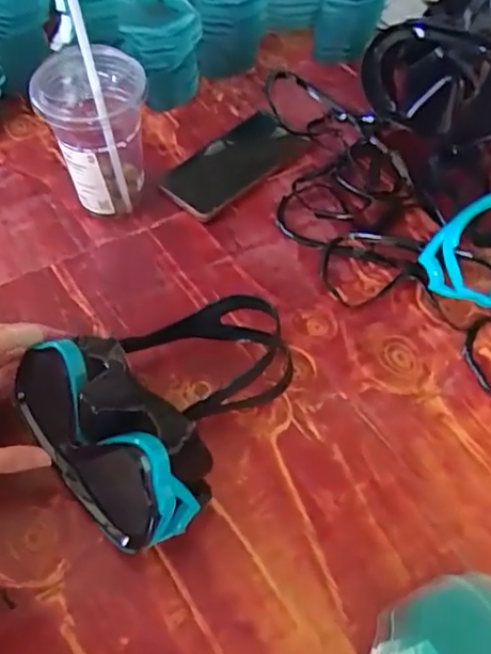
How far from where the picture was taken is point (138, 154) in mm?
588

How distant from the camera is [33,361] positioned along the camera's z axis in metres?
0.431

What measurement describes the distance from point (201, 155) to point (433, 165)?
237mm

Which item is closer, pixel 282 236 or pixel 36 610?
pixel 36 610

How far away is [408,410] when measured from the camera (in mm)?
491

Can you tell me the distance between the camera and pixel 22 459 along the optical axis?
41.1cm

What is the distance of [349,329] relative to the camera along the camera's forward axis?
536 millimetres

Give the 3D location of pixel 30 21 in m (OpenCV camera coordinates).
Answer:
(-0.238, -0.334, 0.688)

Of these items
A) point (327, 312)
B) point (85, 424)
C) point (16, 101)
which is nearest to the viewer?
point (85, 424)

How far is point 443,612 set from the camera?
36.3 centimetres

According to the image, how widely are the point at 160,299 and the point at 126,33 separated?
11.00 inches

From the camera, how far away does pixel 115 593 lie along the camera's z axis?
0.404 m

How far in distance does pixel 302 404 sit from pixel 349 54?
18.03 inches

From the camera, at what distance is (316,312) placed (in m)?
0.543

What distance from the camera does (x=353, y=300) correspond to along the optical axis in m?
0.553

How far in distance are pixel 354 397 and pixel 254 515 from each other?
0.432ft

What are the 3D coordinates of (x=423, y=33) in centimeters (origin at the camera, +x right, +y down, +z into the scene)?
(17.3, -28.4, 62.2)

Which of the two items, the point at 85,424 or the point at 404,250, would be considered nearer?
the point at 85,424

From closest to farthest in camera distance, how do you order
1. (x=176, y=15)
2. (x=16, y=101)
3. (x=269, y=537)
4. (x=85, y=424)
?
(x=85, y=424) → (x=269, y=537) → (x=176, y=15) → (x=16, y=101)

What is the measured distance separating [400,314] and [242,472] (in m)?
0.206

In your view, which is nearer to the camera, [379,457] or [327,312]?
[379,457]

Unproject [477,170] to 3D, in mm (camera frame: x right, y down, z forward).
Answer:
(239, -160, 647)

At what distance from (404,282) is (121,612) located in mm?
365
